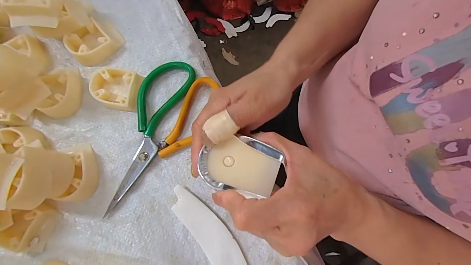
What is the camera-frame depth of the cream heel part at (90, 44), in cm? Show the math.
Edge pixels: (74, 57), (113, 25)
True span across the line of sight ≈ 6.3 cm
Apparent span = √((113 - 74)² + (57 - 25)²) = 50 px
Focal length ≈ 220 px
Depth = focal length × true span / apparent span = 220 × 6.3 / 50 = 27.7 cm
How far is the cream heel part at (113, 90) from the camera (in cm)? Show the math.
Edge pixels: (89, 82), (137, 94)
True span across the line of sight ≈ 6.0 cm
Apparent span = √((137 - 89)² + (94 - 82)²) = 49 px
Depth = focal length × true span / apparent span = 220 × 6.0 / 49 = 26.9 cm
